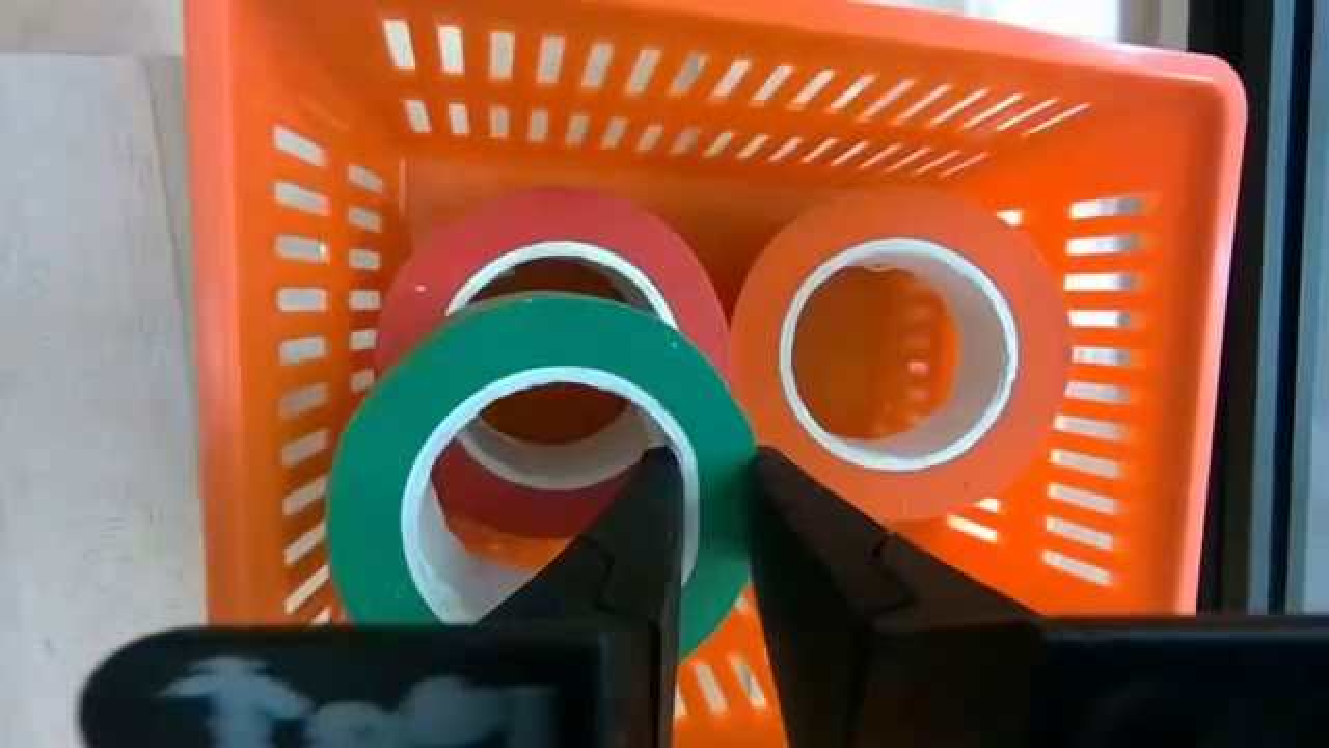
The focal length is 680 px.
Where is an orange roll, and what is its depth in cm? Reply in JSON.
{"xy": [893, 231], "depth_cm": 12.2}
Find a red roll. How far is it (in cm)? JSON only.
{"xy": [482, 256], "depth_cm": 11.1}
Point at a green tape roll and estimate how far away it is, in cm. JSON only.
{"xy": [530, 343], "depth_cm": 9.2}
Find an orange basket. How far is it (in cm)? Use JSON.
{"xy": [707, 65], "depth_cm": 9.9}
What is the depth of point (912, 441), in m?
0.132
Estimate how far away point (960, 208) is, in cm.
12.3
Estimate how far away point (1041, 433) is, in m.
0.127
